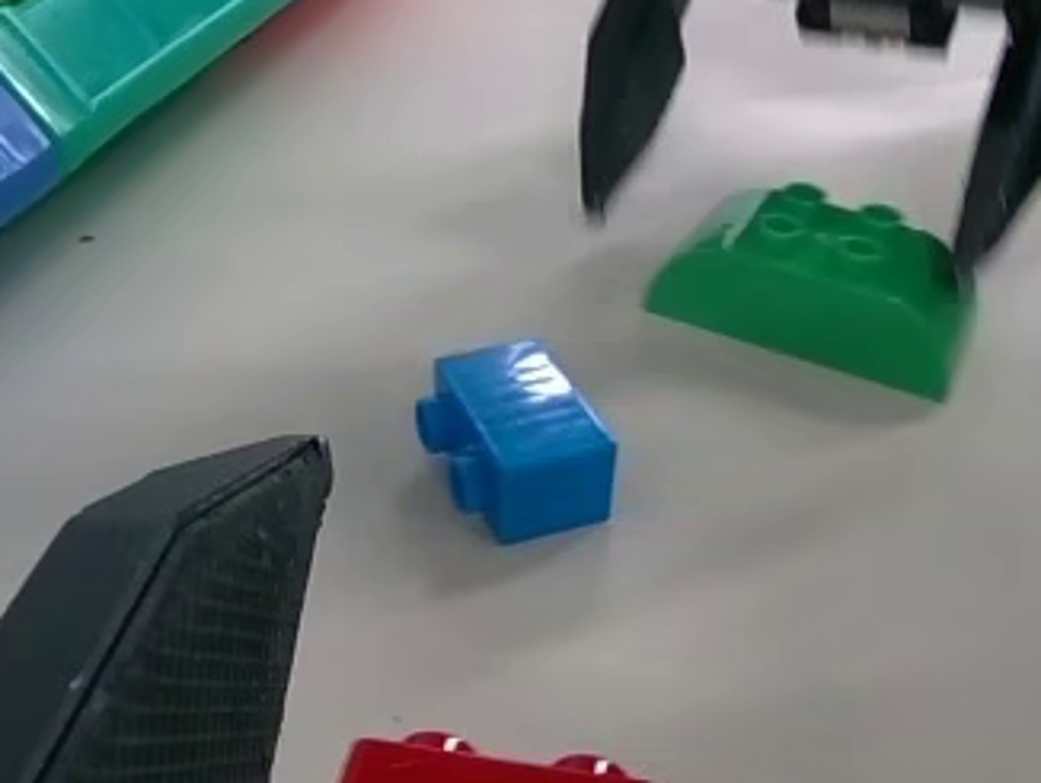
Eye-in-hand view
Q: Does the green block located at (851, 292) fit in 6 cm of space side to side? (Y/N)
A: Y
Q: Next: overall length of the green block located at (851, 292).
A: 5.4 cm
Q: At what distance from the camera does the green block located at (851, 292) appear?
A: 23.7 cm
